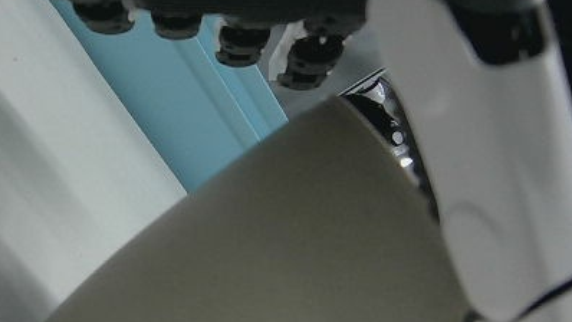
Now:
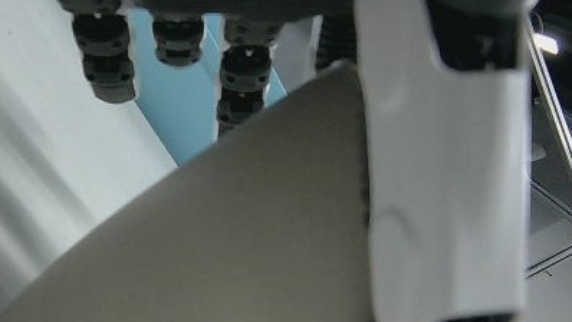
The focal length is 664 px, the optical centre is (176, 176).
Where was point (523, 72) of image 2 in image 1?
moved
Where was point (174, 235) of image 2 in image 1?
[198, 268]
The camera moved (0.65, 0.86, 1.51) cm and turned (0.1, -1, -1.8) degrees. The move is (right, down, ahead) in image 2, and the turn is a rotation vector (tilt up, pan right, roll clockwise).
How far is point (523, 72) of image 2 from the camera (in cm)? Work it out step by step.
Same point in image 1: it moved, so can't triangulate
Depth ≈ 7.2 cm
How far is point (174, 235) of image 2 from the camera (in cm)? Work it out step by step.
Same point in image 1: (198, 268)
Lens distortion: small
Corrected for the turn = (198, 268) rotated by (-0.1, 1, 1.8) degrees = (207, 270)
Shift in y = 270 - 235 = 35 px
Pixels from centre = 270 - 176 = 94 px
Depth = (focal length × move down - pixels from centre × move ahead) / shift = (664 × 0.86 - 94 × 1.51) / 35 = (571.04 - 141.94) / 35 = 429.1 / 35 = 12.3 cm
